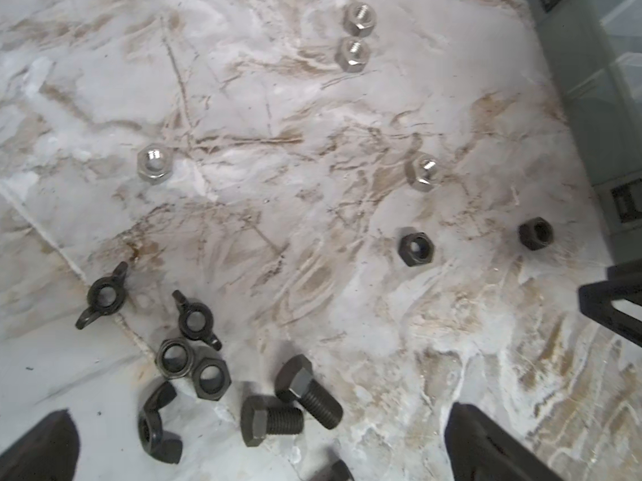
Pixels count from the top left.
Gripper needs to line up with the silver nut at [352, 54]. Right or left?
(A) left (B) right
Answer: B
Up or down: which image direction moves the gripper away from the silver nut?
(A) up (B) down
Answer: B
Would the fingertips stop short of being level with the silver nut if the gripper moved 16cm the way it points?
(A) No (B) Yes
Answer: B
